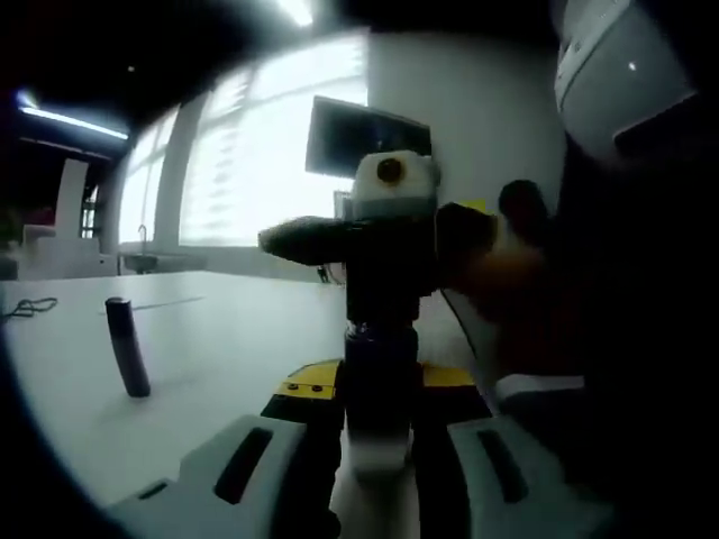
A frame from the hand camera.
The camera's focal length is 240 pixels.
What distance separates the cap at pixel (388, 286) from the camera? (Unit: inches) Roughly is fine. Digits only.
4
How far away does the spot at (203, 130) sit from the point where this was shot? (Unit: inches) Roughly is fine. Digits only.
66
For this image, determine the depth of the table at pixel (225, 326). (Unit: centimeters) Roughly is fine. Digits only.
33
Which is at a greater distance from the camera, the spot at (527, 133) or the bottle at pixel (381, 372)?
spot at (527, 133)
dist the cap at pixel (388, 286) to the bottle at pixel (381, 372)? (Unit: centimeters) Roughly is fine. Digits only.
4
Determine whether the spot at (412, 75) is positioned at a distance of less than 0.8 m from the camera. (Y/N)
N.
